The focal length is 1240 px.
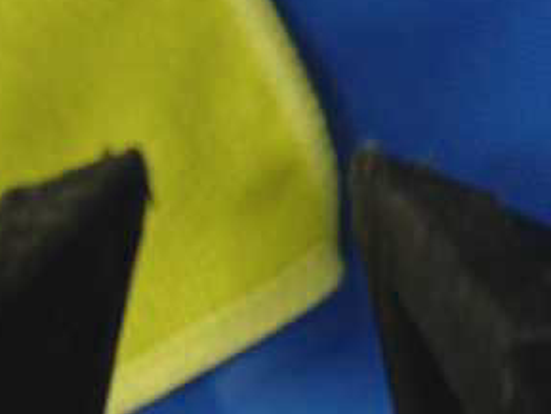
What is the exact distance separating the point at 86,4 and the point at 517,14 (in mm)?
75

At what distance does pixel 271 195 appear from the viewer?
0.690 feet

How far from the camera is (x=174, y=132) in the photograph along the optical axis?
21.2 cm

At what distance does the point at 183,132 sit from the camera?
212 millimetres

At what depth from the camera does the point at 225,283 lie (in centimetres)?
20.8

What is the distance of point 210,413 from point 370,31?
0.230ft

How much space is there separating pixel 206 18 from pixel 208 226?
0.120 ft

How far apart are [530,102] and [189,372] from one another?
0.240ft

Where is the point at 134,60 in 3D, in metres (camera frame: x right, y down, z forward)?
(-0.024, -0.025, 0.214)

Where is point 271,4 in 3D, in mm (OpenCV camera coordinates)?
(-1, -36, 217)

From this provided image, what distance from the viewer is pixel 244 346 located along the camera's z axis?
0.206 meters

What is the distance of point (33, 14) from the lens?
0.215m

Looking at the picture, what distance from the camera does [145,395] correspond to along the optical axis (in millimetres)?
207

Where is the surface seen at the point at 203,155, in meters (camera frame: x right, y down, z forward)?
(-0.012, -0.009, 0.211)

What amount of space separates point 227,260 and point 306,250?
0.043ft

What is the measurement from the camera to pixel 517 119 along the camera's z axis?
209 mm

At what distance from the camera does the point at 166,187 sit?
8.27 inches
